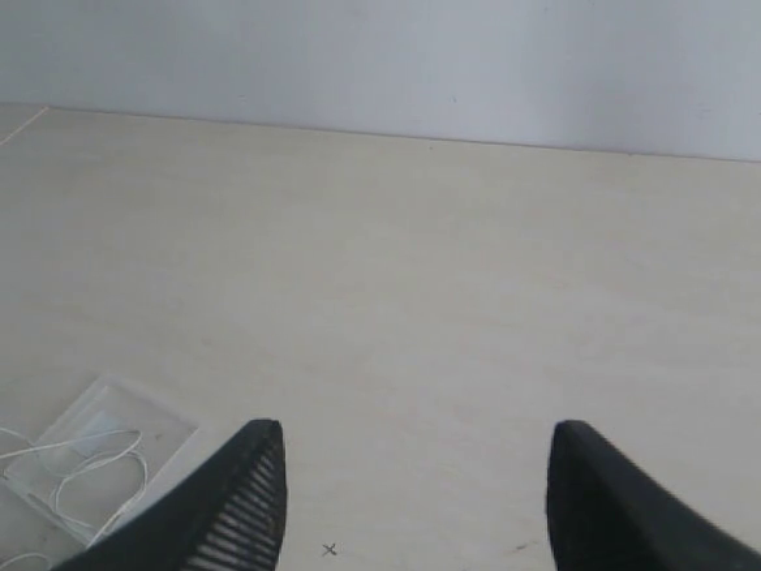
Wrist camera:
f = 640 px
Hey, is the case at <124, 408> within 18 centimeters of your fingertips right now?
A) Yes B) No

B

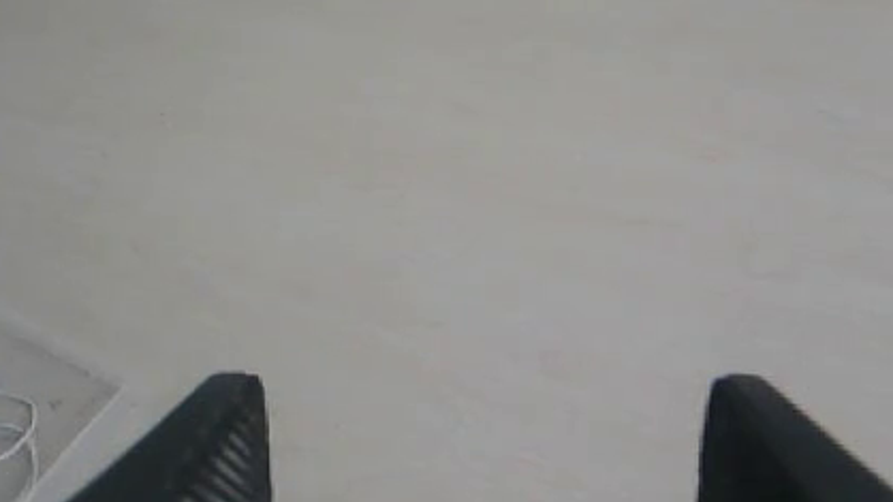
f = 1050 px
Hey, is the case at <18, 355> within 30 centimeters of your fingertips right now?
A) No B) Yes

A

